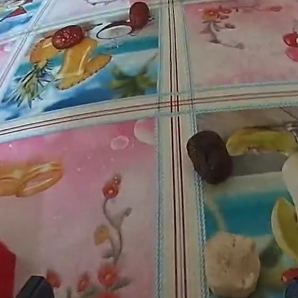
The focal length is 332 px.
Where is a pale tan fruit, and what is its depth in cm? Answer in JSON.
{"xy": [232, 265], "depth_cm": 12.1}
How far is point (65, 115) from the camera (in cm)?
20.0
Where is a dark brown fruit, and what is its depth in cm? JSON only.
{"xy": [209, 157], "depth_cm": 14.9}
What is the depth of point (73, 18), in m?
0.283
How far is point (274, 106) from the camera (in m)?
0.177
